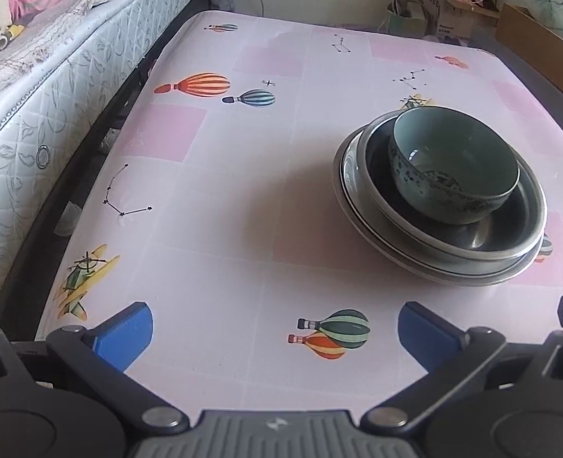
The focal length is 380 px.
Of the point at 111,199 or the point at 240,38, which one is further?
the point at 240,38

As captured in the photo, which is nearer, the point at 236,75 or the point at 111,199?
the point at 111,199

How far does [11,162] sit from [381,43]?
645 millimetres

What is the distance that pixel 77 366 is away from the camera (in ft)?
0.243

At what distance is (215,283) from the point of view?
0.279 meters

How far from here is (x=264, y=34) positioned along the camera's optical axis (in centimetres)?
57.8

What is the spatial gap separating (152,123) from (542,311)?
17.02 inches

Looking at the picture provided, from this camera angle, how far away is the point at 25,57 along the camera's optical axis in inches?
18.73

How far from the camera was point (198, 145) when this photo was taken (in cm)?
37.8

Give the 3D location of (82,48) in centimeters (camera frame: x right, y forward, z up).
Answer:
(-40.9, 64.3, 36.9)

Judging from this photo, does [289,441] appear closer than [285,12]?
Yes

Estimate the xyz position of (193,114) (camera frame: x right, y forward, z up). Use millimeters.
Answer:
(-100, 413, 130)

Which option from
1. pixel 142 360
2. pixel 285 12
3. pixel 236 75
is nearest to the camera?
pixel 142 360

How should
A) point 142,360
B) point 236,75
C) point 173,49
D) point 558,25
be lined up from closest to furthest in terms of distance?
1. point 142,360
2. point 236,75
3. point 173,49
4. point 558,25

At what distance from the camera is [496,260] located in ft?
0.761

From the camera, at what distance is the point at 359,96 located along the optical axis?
1.501 feet

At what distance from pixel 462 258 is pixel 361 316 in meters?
0.082

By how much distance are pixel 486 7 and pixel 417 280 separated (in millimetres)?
1591

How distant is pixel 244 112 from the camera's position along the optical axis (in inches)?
16.60

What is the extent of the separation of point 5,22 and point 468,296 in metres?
0.950

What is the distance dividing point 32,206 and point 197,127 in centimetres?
38.6

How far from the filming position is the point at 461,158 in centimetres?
31.9

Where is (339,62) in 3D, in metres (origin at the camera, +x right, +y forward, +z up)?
(0.087, 0.522, 0.246)
